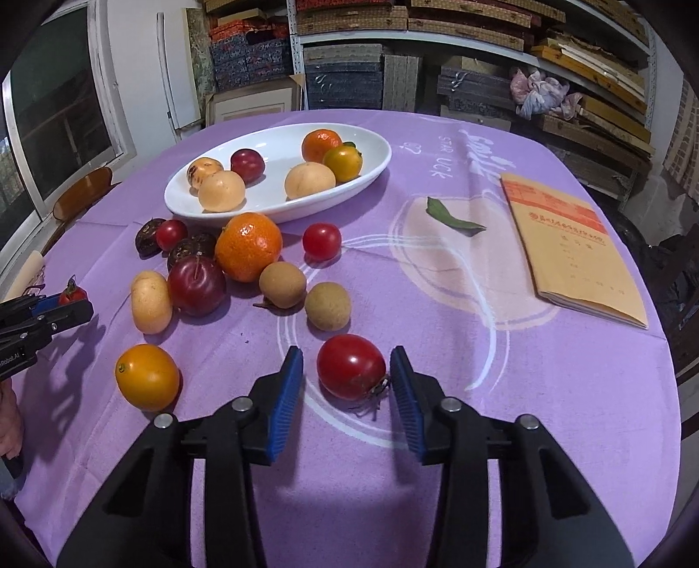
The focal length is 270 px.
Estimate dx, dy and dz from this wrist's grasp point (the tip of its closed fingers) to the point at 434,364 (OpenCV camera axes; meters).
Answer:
(0.047, 0.005, 0.007)

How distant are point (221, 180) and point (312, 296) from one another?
0.157 m

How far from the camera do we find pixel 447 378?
0.423 ft

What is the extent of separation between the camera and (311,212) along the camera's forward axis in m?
0.207

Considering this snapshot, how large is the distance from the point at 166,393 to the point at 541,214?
35.3 cm

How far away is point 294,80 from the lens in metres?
1.009

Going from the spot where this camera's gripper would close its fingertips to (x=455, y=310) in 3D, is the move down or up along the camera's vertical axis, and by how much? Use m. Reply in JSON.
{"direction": "up", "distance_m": 0.022}

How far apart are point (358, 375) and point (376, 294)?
72mm

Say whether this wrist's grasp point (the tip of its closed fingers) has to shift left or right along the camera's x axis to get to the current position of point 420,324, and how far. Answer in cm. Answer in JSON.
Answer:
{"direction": "right", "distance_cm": 4.4}

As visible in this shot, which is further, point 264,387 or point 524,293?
point 524,293

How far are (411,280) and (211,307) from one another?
0.133 m

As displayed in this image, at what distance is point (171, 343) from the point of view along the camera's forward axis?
151 millimetres

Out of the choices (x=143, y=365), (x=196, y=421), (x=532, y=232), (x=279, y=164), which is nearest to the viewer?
(x=196, y=421)

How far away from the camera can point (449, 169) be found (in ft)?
0.984

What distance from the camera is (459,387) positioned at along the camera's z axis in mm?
124

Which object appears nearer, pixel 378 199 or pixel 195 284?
pixel 195 284

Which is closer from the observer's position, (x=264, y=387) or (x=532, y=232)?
(x=264, y=387)

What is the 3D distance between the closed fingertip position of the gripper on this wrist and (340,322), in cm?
2.3

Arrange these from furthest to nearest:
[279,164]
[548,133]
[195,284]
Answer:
[548,133]
[279,164]
[195,284]

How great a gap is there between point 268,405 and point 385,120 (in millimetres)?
565

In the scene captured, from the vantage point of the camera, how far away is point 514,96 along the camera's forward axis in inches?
30.68

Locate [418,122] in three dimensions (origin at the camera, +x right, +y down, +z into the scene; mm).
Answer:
(154, -349, 475)

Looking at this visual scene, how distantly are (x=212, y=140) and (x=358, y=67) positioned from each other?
94.3 cm

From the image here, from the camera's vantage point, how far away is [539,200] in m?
0.241

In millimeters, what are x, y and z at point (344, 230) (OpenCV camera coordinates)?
(-1, -47, 219)

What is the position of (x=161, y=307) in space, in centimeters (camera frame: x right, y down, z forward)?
(-12.0, 1.3, 14.4)

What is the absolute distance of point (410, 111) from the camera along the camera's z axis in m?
1.096
